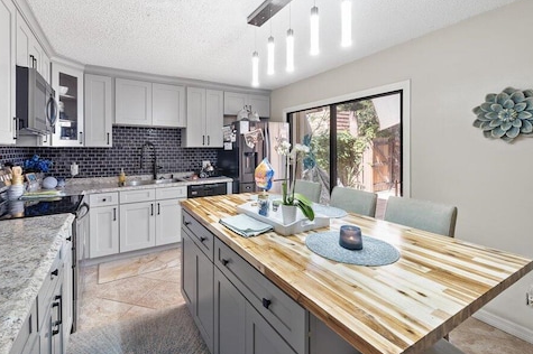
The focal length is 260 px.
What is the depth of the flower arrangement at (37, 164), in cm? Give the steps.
Endpoints: (23, 163), (52, 164)
True span ≈ 34.0 cm
Span in the image = √((52 - 23)² + (164 - 163)²) = 29 px
Distance from the camera = focal length × true span / span in the image = 260 × 34.0 / 29 = 304.8 cm
